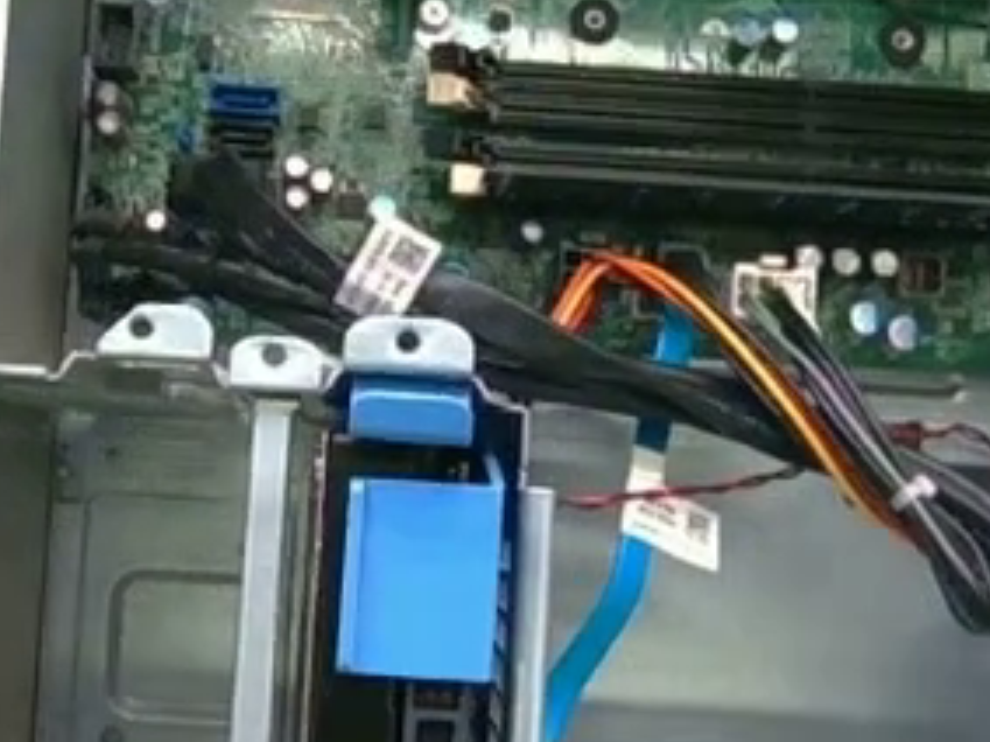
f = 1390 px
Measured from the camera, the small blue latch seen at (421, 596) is 18.5 cm away.
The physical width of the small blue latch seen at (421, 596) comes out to 2.1 cm.
